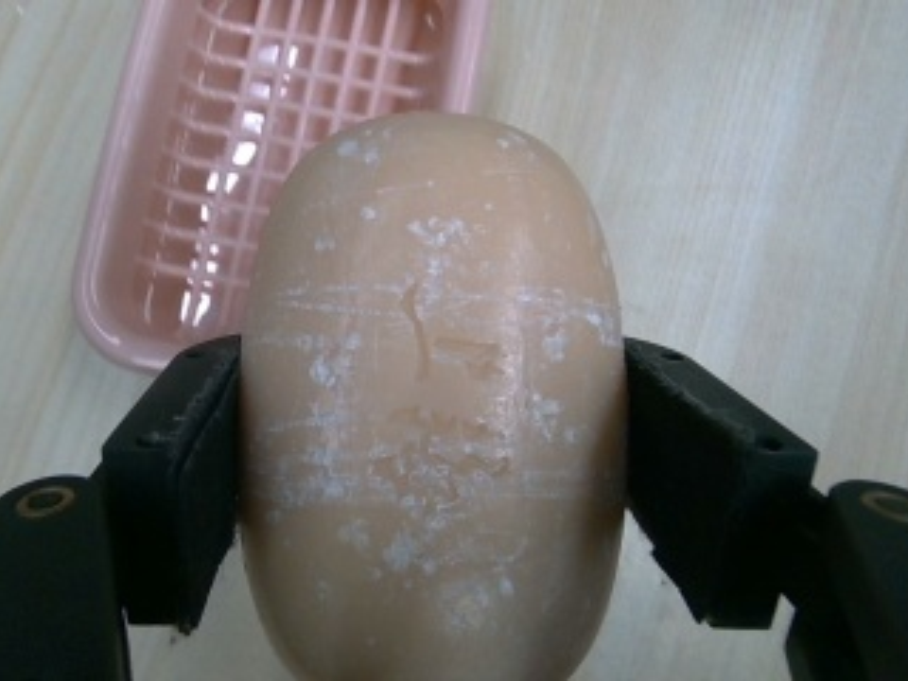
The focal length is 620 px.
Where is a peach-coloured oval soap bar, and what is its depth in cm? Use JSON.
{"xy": [432, 395], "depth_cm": 7.3}
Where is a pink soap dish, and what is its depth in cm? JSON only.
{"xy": [239, 157], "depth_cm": 17.0}
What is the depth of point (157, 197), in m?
0.161
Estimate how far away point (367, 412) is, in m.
0.074
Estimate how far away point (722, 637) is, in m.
0.163
